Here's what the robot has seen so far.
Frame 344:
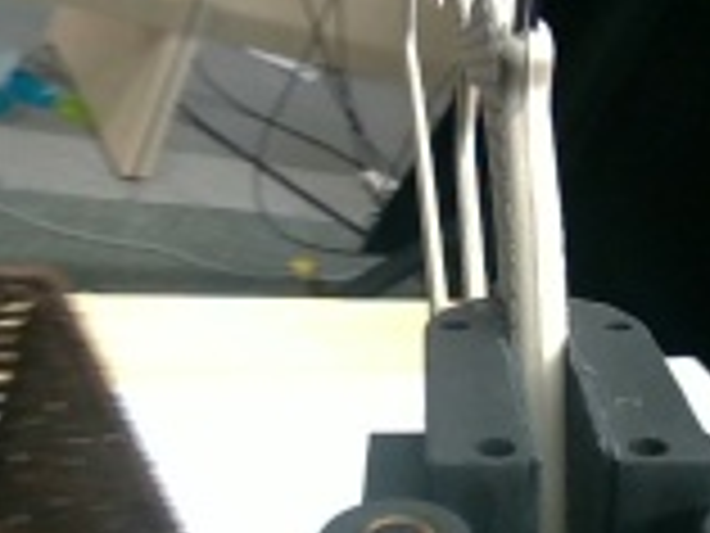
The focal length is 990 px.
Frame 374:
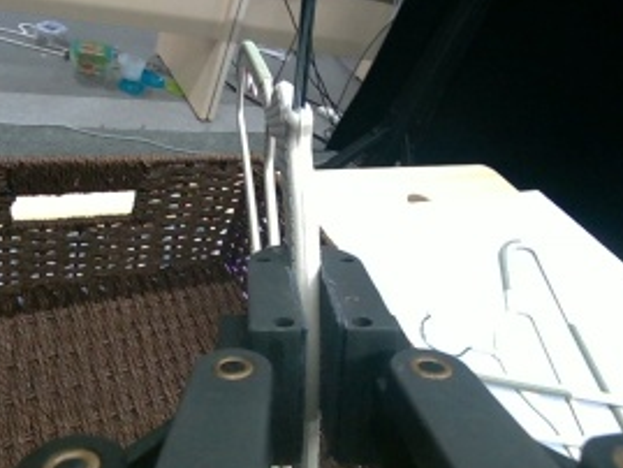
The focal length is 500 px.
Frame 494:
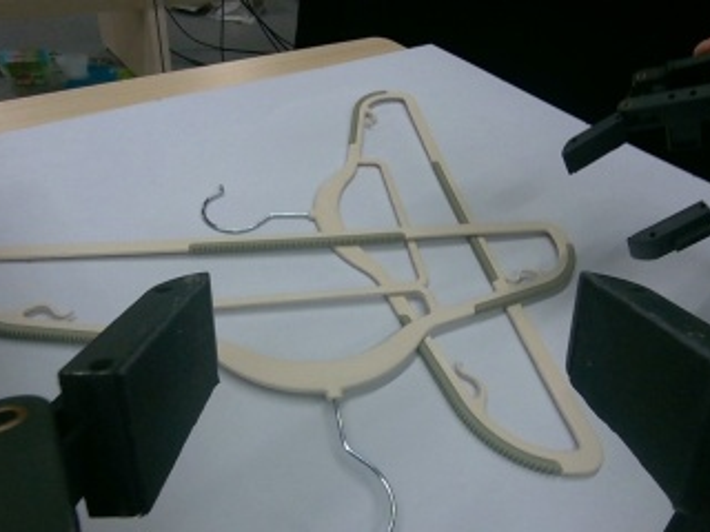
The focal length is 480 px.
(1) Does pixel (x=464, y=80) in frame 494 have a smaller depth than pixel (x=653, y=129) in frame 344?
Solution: yes
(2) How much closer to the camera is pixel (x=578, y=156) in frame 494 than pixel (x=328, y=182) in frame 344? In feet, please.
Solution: 6.5
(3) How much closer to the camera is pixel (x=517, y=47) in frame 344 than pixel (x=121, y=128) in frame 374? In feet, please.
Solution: 5.2
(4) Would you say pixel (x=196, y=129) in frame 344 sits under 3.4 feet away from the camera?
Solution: no
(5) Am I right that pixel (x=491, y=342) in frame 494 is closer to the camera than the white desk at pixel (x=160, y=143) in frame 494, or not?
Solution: yes
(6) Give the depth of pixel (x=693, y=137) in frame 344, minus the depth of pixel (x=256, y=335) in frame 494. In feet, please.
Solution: 3.9
